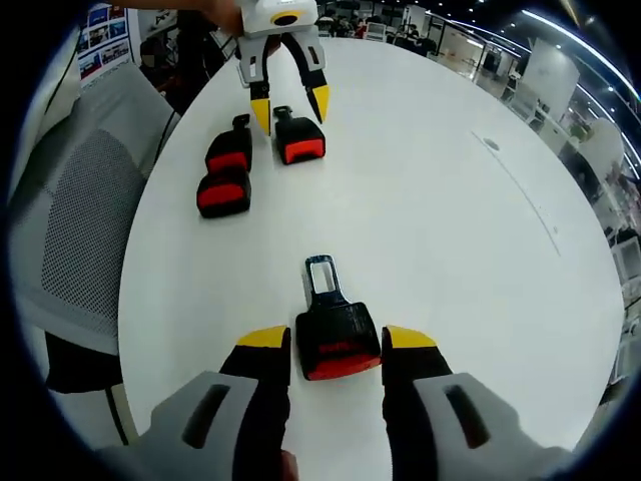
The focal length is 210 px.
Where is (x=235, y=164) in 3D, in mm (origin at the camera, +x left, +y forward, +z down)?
(94, 197, -77)

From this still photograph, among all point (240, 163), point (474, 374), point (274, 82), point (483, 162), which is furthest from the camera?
point (274, 82)

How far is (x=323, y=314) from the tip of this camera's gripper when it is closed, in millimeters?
17

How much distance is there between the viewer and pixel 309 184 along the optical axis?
219mm

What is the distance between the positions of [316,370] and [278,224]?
12.8cm

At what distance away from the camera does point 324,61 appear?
185mm

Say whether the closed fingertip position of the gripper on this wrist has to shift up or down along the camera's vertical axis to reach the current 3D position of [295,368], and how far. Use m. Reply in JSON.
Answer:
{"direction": "down", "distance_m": 0.029}

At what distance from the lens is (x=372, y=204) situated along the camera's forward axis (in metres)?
0.210

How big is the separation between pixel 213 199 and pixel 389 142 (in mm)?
245

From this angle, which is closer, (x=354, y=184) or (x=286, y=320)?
(x=286, y=320)

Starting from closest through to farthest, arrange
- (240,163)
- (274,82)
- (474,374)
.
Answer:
1. (474,374)
2. (240,163)
3. (274,82)

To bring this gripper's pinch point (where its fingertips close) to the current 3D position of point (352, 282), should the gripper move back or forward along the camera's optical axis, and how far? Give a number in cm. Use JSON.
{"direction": "forward", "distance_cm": 4.0}

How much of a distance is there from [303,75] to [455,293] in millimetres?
284

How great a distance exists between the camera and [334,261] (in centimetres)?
17.5

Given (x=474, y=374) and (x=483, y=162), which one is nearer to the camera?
(x=474, y=374)

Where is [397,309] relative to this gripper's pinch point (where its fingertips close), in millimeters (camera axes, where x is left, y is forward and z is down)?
(-51, 30, -6)

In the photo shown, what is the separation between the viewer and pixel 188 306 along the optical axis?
143mm

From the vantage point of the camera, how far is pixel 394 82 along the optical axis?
16.64 inches

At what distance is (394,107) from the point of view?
351 millimetres

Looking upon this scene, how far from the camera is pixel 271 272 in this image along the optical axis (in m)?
0.166

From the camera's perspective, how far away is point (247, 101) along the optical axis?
0.342m

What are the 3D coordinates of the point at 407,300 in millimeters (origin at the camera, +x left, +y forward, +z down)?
(-65, 160, 50)

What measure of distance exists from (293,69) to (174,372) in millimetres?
696

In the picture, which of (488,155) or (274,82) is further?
(274,82)

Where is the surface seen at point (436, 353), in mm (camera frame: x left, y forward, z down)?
(-48, 74, 50)

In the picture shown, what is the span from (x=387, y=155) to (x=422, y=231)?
0.400 ft

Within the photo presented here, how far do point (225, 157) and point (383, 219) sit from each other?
0.171m
